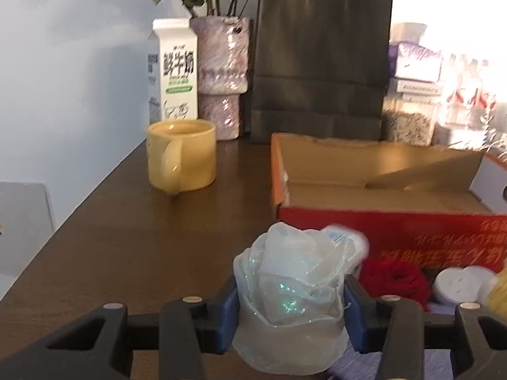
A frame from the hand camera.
To move the cardboard box @ [418, 221] off the picture by the shortest route, should it be slid right or left?
a. right
b. left
Answer: a.
To remove the milk carton @ [171, 43] from the shot by discarding one half, left or right, which half goes?
a. right
b. left
Answer: b.
Suppose the milk carton @ [171, 43] gets nudged to the right in the picture; would it end up more centred?
a. no
b. yes
Answer: b.
